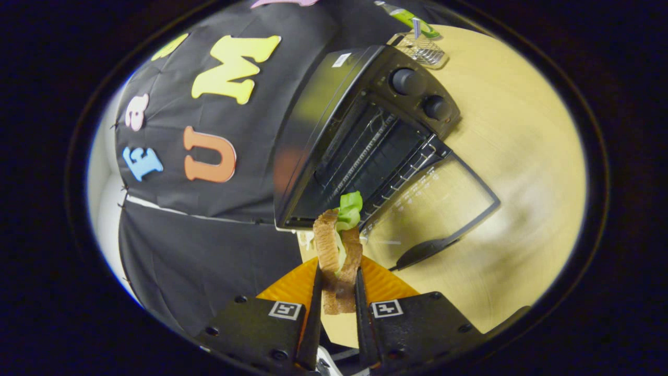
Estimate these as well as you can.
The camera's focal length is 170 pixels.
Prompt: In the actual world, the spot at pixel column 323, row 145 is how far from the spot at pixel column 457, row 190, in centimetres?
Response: 21.7 centimetres.

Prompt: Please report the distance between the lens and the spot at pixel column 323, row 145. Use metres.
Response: 0.187 metres.

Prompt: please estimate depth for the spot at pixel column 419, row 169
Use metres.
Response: 0.256 metres.

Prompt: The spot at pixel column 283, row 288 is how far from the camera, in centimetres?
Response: 8.3 centimetres.

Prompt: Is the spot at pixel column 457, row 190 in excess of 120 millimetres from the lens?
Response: Yes.

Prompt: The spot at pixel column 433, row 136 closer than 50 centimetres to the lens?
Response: Yes.

